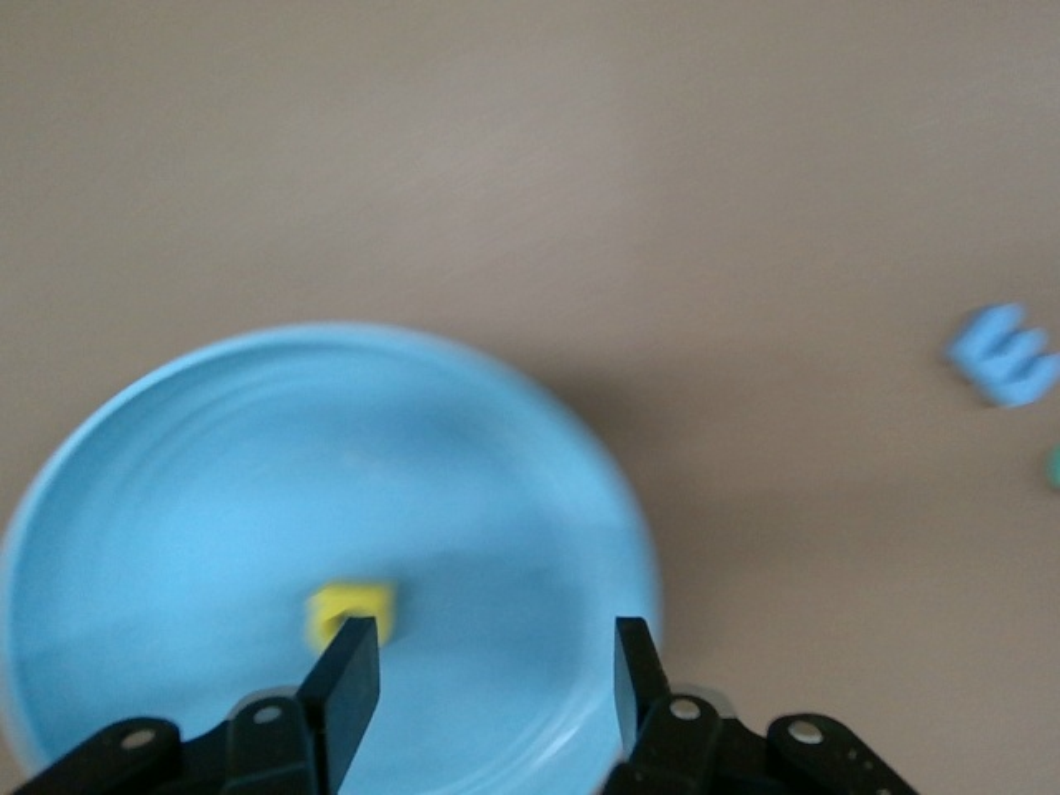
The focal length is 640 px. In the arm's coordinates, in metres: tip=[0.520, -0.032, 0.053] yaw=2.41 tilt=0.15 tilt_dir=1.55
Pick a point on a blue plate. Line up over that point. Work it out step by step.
Blue plate: at (199, 497)
Spot straight below the gripper: (488, 557)
Offset right in the image: about -0.091 m
Offset up in the image: about 0.027 m
Image right, in the arm's axes = (cos(yaw), sin(yaw)) = (cos(2.41), sin(2.41)) = (-0.744, 0.668)
Image up, in the arm's axes = (-sin(yaw), cos(yaw)) = (-0.668, -0.744)
Move = offset right * image right + offset up * image up = -0.091 * (-0.744, 0.668) + 0.027 * (-0.668, -0.744) = (0.050, -0.081) m
Target = tip + move = (0.520, -0.032) + (0.050, -0.081) = (0.570, -0.113) m
Length of the move = sqrt(0.050^2 + (-0.081)^2) = 0.095 m
Already lined up (within 0.02 m)? 0.095 >= 0.02, so no
